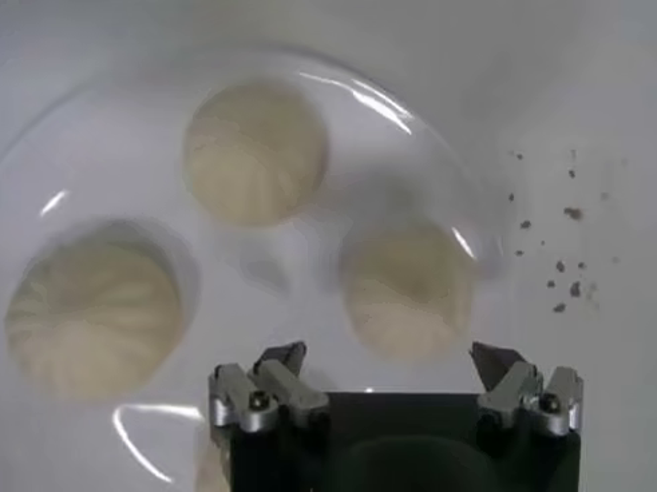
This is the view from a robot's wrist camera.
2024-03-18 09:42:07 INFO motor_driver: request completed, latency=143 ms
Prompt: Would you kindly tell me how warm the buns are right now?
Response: I can't tell the temperature of the buns from a photo.

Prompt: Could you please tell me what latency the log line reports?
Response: The log line reports a latency of 143 ms.

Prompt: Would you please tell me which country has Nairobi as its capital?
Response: Kenya

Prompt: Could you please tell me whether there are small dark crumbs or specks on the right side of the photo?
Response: Yes, there are.

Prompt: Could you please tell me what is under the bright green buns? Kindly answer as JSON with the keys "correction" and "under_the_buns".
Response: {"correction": "The buns are cream-coloured, not bright green.", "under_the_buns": "a shiny, pale plate"}

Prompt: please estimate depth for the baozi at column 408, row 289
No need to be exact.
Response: Roughly 280 mm

